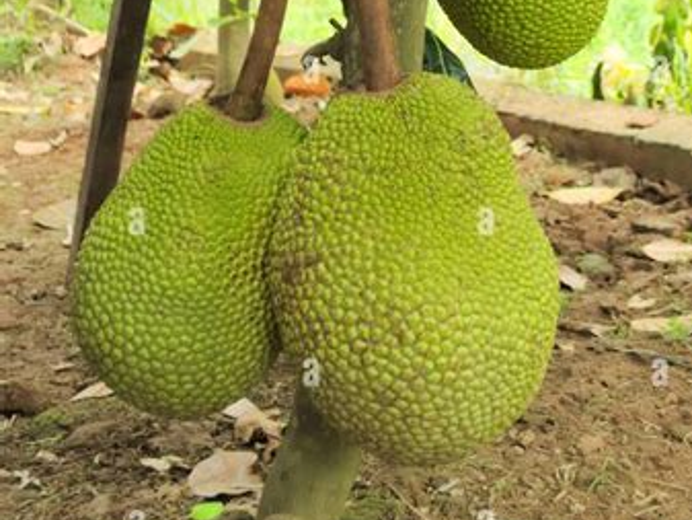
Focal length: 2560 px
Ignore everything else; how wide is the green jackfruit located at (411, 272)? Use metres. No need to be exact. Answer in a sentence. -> The green jackfruit located at (411, 272) is approximately 0.24m in width.
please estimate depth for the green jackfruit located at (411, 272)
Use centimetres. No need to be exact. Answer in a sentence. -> In camera coordinates, the green jackfruit located at (411, 272) has a depth of 220cm.
